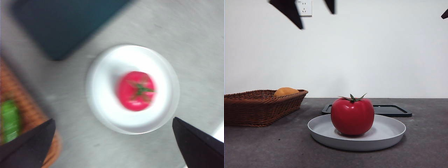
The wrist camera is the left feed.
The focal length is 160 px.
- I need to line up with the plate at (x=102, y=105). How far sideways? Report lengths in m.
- left 0.028 meters
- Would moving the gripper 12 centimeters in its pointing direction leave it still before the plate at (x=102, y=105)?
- yes
